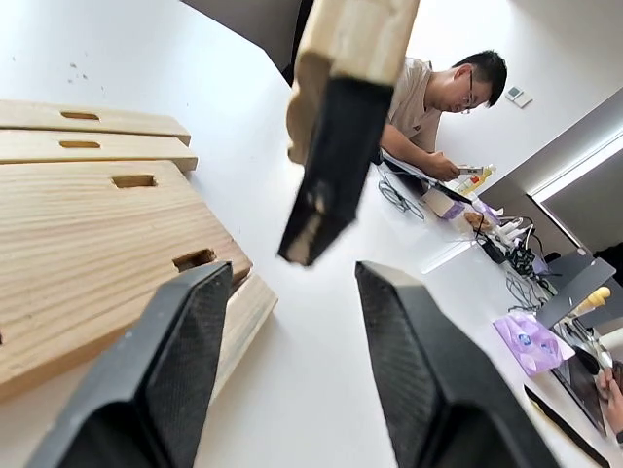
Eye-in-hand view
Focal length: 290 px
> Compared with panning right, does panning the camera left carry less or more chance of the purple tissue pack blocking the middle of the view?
Less
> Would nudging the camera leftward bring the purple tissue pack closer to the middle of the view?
No
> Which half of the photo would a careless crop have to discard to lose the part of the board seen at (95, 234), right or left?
Left
